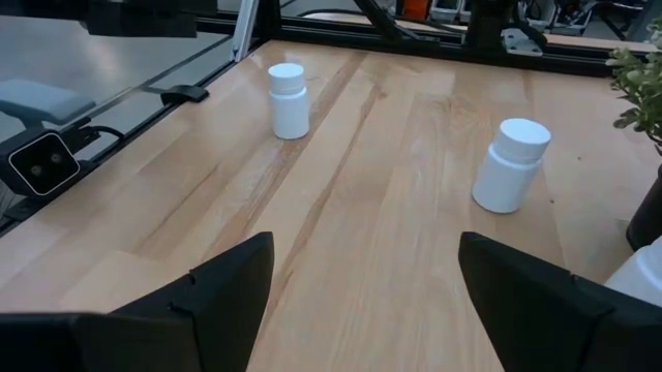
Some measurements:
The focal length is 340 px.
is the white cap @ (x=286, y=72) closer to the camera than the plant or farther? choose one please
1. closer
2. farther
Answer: 2.
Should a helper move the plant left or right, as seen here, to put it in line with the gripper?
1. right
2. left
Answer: 2.
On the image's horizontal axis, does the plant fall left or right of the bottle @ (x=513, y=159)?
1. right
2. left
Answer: 1.
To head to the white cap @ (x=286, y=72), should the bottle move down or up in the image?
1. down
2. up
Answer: 2.
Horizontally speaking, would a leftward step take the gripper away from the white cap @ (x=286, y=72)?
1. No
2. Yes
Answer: 1.
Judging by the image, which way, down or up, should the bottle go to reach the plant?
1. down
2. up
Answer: 2.
